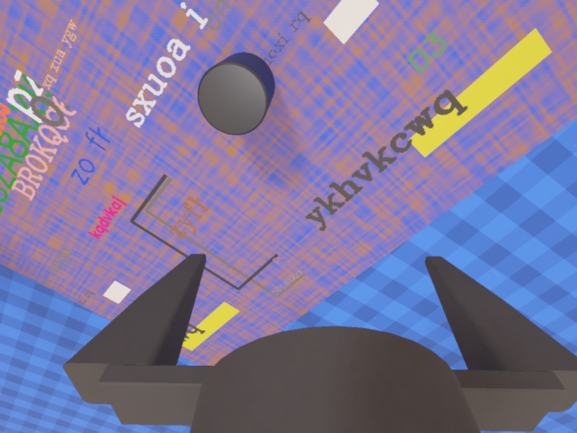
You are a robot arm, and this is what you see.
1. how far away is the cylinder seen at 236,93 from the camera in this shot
14.9 cm
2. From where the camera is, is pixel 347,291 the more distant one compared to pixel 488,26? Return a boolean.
true
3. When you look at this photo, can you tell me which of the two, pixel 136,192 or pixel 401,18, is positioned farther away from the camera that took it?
pixel 136,192
